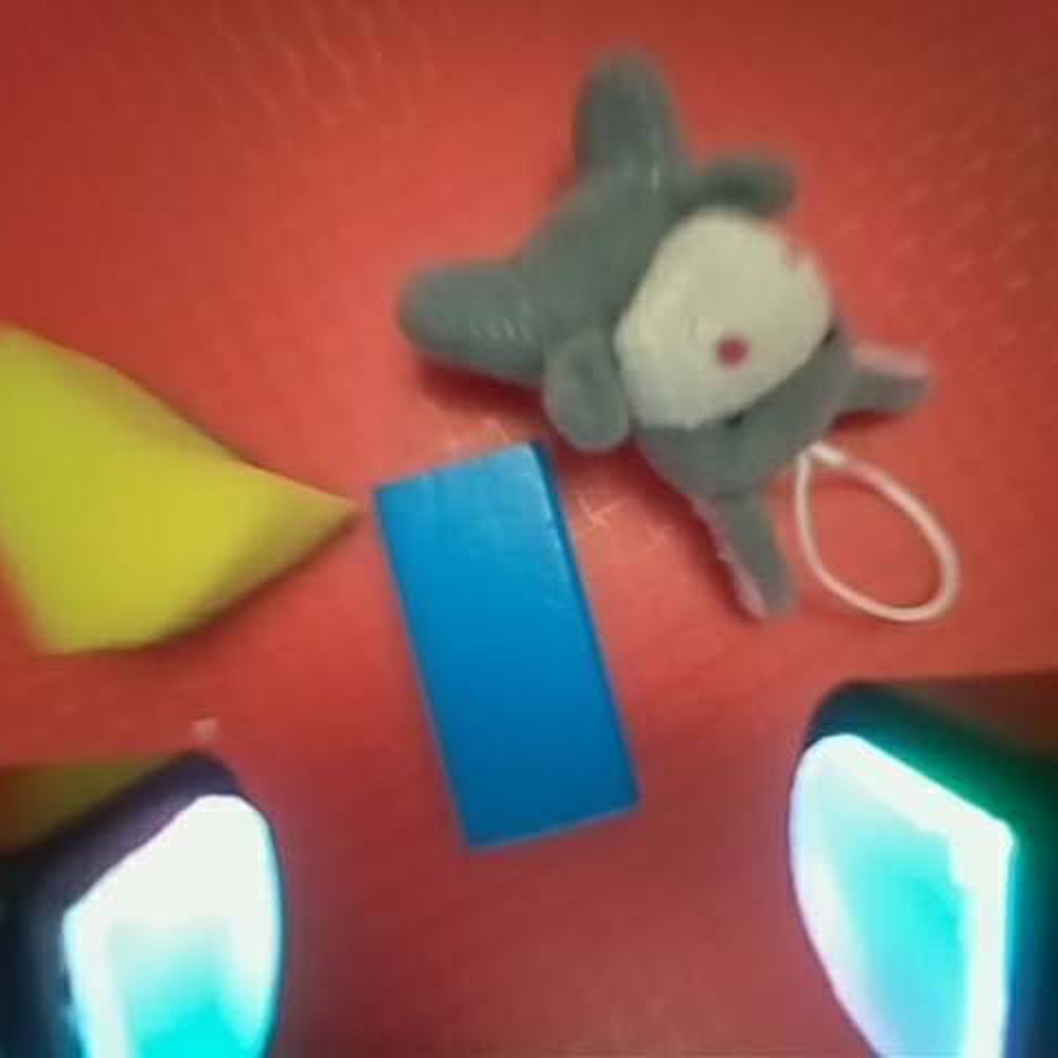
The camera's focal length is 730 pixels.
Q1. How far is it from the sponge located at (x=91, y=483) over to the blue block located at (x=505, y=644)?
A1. 6.5 cm.

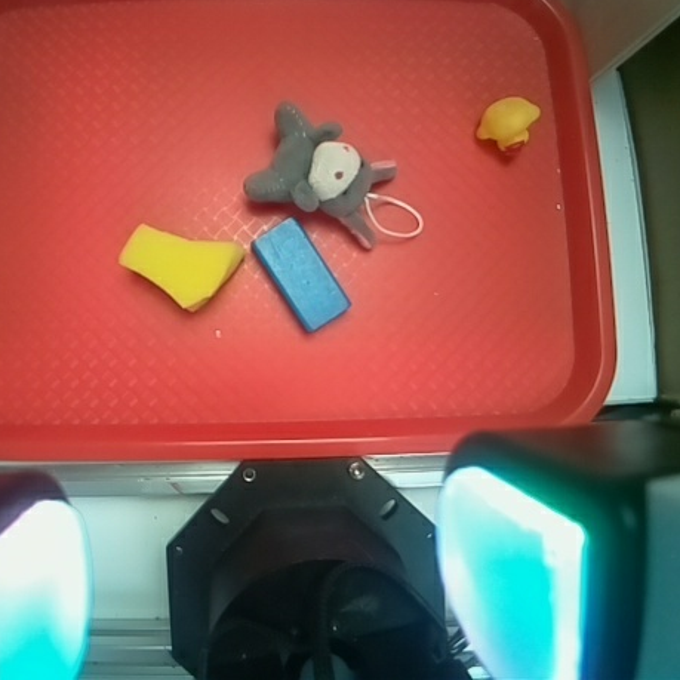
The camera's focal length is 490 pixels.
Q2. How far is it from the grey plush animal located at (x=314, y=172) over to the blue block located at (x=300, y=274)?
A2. 5.5 cm.

